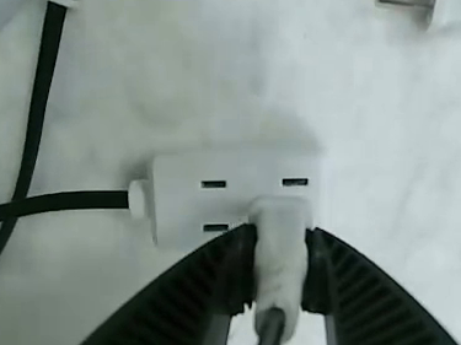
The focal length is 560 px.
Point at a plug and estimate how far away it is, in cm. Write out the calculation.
Position in the image: (277, 268)
Opposite edges: (253, 269), (307, 269)
Span in the image = 307 - 253 = 54 px
Real span ≈ 1.2 cm
Distance from the camera = focal length · real span / span in the image = 560 · 1.2 / 54 = 12.4 cm
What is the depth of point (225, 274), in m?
0.115
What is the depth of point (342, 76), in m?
0.163
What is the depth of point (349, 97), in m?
0.164
